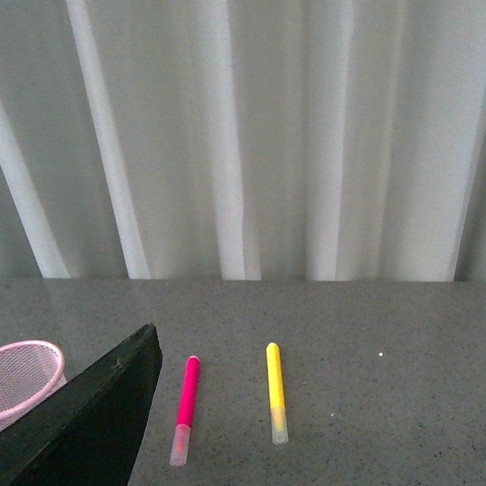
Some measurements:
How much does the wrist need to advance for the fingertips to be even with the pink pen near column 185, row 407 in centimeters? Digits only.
20.2
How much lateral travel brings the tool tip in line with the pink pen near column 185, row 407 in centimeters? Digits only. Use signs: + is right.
-11.3
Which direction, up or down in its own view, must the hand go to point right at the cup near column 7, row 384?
down
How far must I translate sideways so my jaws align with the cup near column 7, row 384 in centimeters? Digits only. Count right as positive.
-27.8
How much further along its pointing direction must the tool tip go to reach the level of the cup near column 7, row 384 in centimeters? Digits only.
19.2
